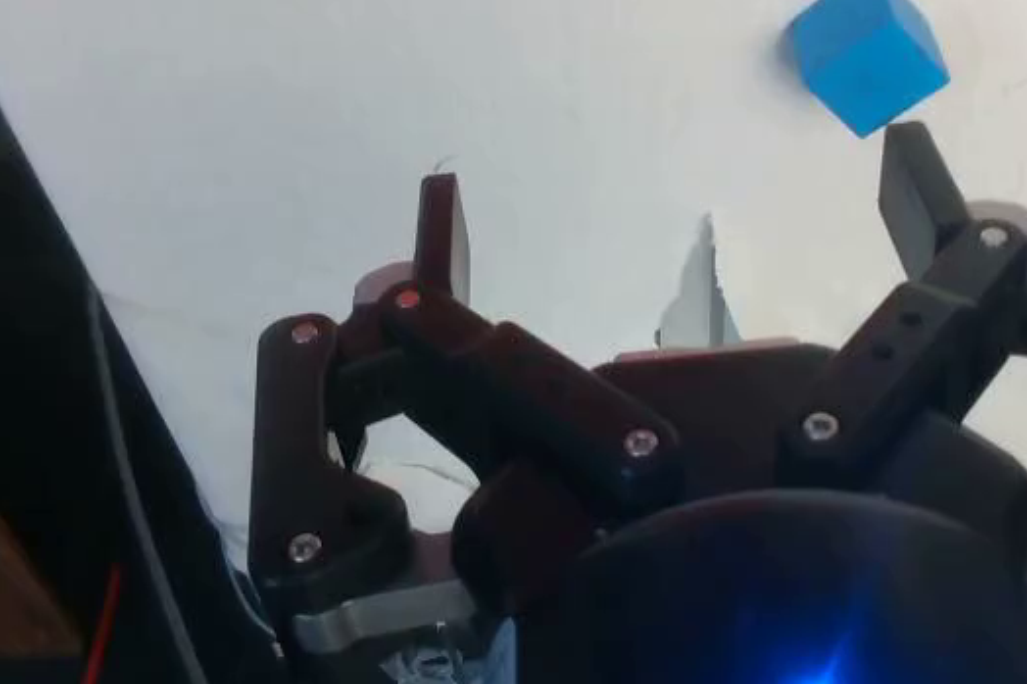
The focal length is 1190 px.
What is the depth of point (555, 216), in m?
0.683
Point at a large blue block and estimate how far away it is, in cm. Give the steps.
Position in the image: (869, 55)
Edges: (814, 92), (919, 14)
Size in the image = sqrt((919 - 814)^2 + (92 - 14)^2) = 131 px
Actual size: about 6.0 cm
Depth = focal length * actual size / size in the image = 1190 * 6.0 / 131 = 54.5 cm
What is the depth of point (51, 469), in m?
1.382
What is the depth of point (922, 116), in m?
0.625
